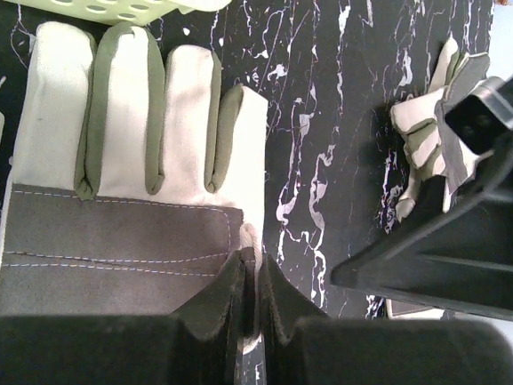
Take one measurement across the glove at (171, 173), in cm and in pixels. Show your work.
Physical size: about 13.2 cm
Opposite edges: (12, 168), (263, 177)
Apparent size = sqrt((263 - 12)^2 + (177 - 168)^2) = 251 px
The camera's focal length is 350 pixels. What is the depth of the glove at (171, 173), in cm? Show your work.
Distance from the camera = focal length * physical size / apparent size = 350 * 13.2 / 251 = 18.4 cm
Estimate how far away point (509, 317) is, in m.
0.168
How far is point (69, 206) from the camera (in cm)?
17.4
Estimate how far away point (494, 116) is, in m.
0.230
